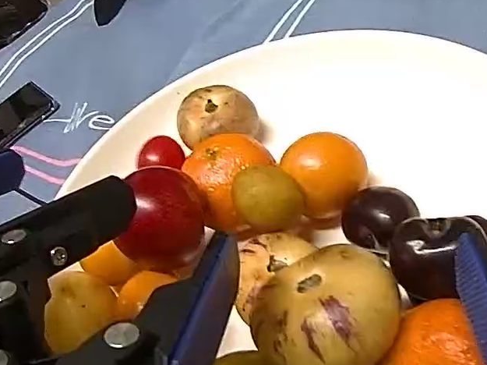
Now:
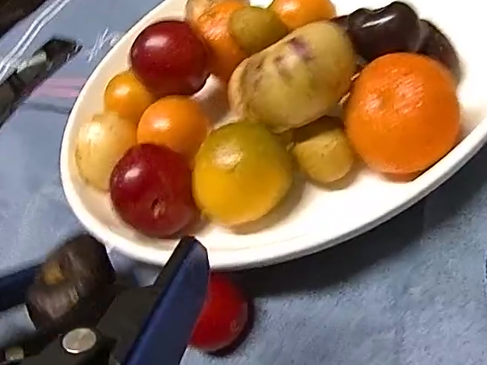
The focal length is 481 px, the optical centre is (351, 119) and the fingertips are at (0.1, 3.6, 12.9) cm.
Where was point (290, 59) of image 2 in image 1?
[325, 329]
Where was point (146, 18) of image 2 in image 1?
[135, 115]
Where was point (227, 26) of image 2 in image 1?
[231, 181]
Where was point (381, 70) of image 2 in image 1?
[434, 336]
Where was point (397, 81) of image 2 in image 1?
[452, 359]
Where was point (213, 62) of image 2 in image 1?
[209, 217]
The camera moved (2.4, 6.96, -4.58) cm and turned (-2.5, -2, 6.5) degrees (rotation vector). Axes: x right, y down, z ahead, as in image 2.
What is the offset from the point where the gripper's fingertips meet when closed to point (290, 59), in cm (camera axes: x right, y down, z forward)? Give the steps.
Match in image 1: (325, 329)
Lens distortion: significant, but it mostly cancels in the depth
Without the rotation = (325, 329) rotated by (2.5, 2, -6.5) degrees = (364, 305)
Disparity in y = 305 - 59 = 246 px
Pixels from centre = 305 - 119 = 186 px
Depth = (focal length * move down - pixels from centre * move ahead) / disparity = (481 * 6.96 - 186 * (-4.58)) / 246 = (3347.76 - (-851.88)) / 246 = 4199.64 / 246 = 17.1 cm
Right of the camera = (x - centre x) * depth / focal length = (290 - 351) * 17.1 / 481 = -2.2 cm
Down from the camera = (y - centre y) * depth / focal length = (59 - 119) * 17.1 / 481 = -2.1 cm
From the fingertips = (right, down, depth) - fingertips = (-2.2, -2.1, 17.1) - (0.1, 3.6, 12.9) = (-2.3, -5.7, 4.2) cm
Between the fingers? no
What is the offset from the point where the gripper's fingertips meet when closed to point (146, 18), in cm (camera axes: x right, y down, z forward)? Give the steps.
Match in image 1: (135, 115)
Lens distortion: too large to triangulate
Depth ~ 30.7 cm
Right of the camera ~ -14.2 cm
Down from the camera ~ -7.0 cm
From the fingertips = (right, down, depth) - fingertips = (-14.2, -7.0, 30.7) - (0.1, 3.6, 12.9) = (-14.3, -10.6, 17.8) cm
Between the fingers? no
